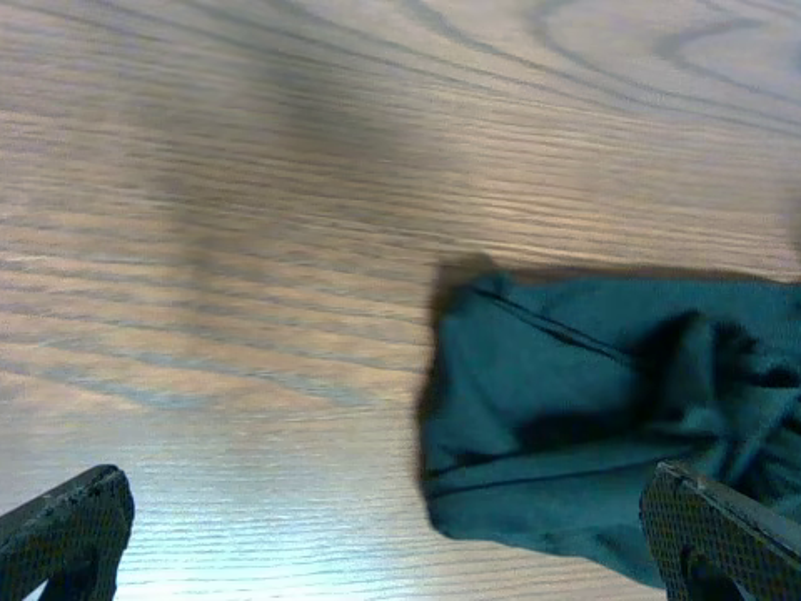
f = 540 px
Measure how far the black fabric at column 746, row 378 is from the gripper's fingertips. (Unit: m) Number only. -> 0.317
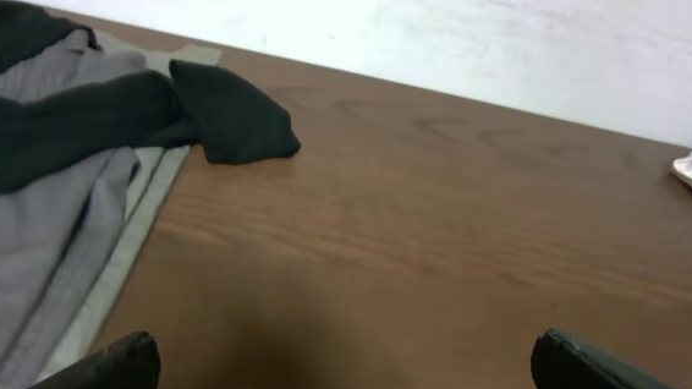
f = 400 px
Measure how far the black fabric at column 142, row 110 is from the gripper's fingertips. (Unit: m) Number only. -> 0.337
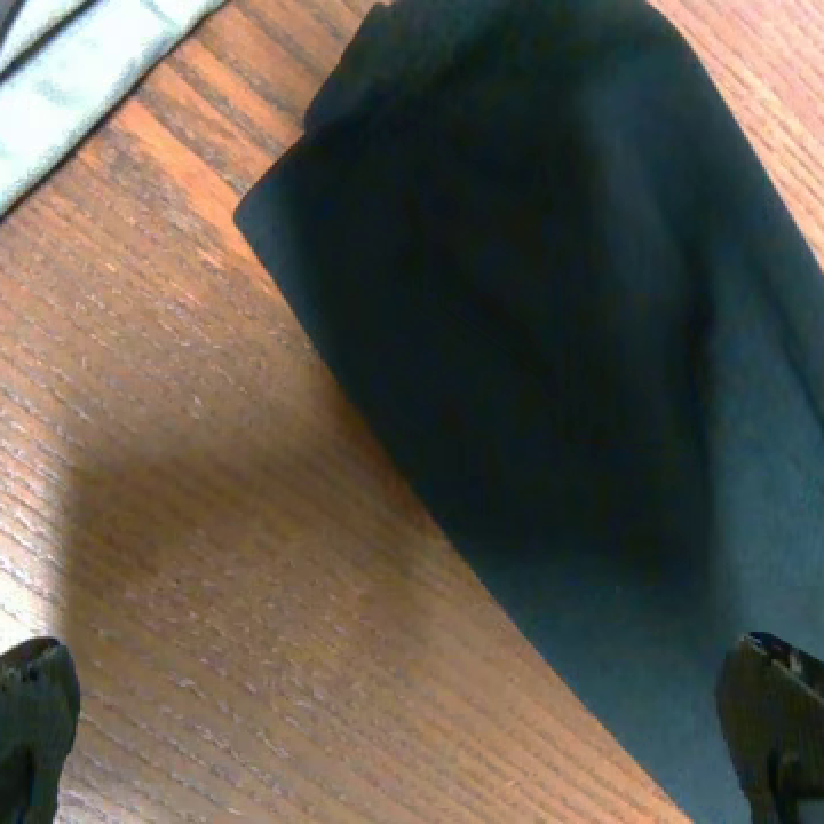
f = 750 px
Measure how far the black fabric at column 520, row 230 is from the gripper's fingertips. (Unit: m) Number only. -> 0.113
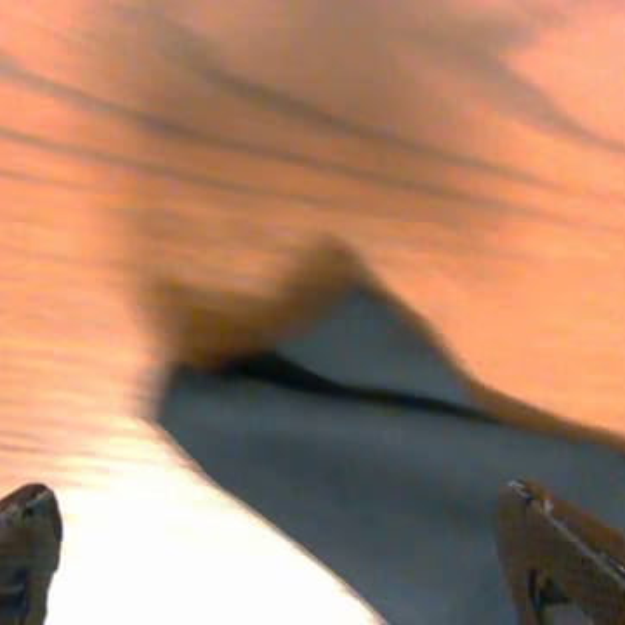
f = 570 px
Measure how far the black fabric at column 335, row 427 is from the gripper's fingertips. (Unit: m) Number only. -> 0.102
